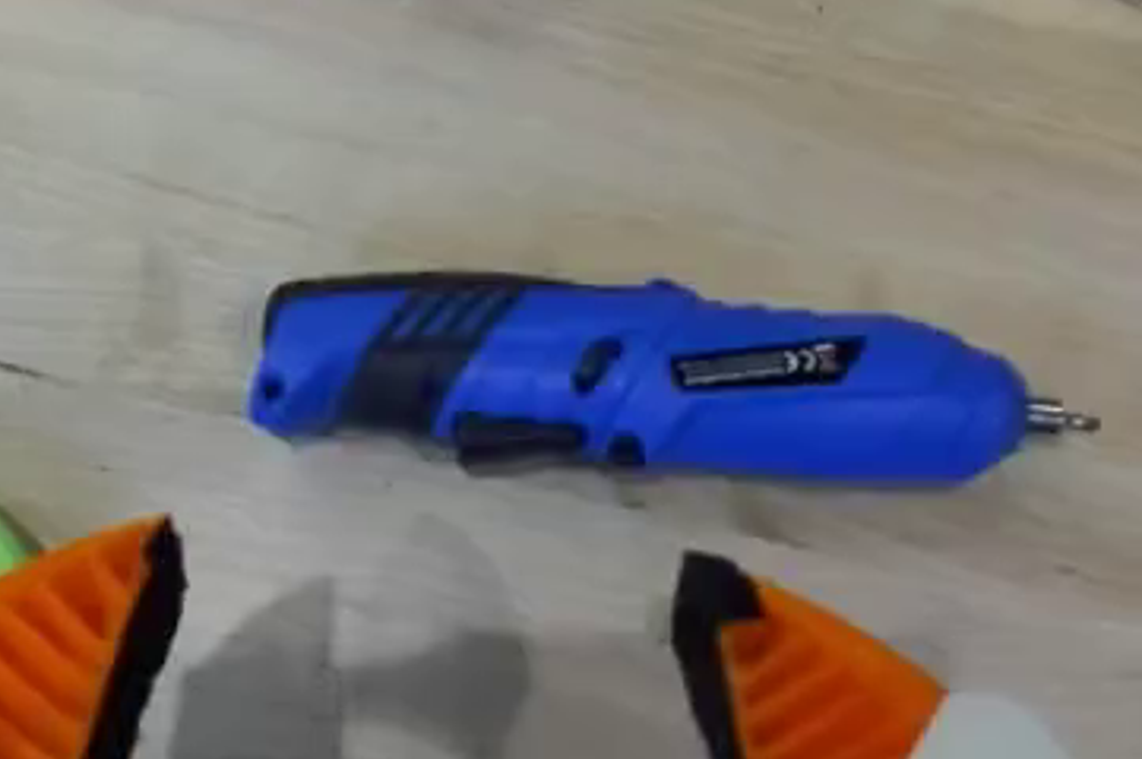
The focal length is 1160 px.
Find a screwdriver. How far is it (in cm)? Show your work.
Location: (650, 374)
Opposite edges: (257, 356), (1034, 396)
Span in the image = sqrt((1034 - 257)^2 + (396 - 356)^2) = 778 px
Actual span: about 19.9 cm
Depth = focal length * actual span / span in the image = 1160 * 19.9 / 778 = 29.7 cm
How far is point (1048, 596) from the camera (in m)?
0.33
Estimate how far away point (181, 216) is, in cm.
34.5
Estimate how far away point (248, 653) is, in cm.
32.0
